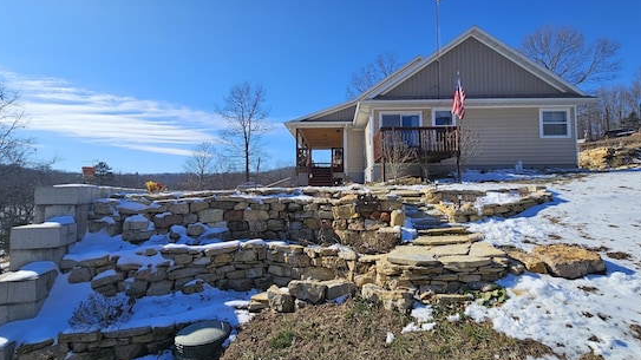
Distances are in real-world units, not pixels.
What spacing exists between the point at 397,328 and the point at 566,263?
217cm

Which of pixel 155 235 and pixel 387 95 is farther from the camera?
pixel 387 95

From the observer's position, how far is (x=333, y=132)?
55.6 feet

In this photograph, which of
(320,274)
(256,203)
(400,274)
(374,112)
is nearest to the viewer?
(400,274)

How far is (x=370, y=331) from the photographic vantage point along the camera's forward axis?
342 cm

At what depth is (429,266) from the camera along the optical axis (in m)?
3.95

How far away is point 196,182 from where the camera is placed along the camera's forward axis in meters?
18.8

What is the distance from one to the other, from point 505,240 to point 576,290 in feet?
4.75

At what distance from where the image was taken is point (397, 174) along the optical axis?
35.5 ft

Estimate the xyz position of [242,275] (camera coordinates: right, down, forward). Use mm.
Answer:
(-1358, 1672, 5779)

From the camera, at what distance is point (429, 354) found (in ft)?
9.55

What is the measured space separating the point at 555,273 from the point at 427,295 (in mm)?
1525

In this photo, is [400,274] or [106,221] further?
[106,221]

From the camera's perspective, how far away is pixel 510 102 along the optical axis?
12.3 meters

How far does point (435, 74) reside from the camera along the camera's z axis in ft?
43.4

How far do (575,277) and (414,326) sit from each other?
2.02 meters

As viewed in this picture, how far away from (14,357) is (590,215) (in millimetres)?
8695

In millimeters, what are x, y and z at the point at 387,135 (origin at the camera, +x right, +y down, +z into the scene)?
(2311, -1533, 11256)

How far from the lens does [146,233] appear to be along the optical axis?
237 inches

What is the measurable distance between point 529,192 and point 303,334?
5952mm

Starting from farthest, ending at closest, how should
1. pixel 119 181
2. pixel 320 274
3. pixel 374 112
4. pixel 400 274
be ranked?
pixel 119 181 → pixel 374 112 → pixel 320 274 → pixel 400 274

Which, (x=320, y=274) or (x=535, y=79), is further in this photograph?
(x=535, y=79)

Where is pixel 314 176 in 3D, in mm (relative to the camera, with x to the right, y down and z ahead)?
(-285, -168, 16275)
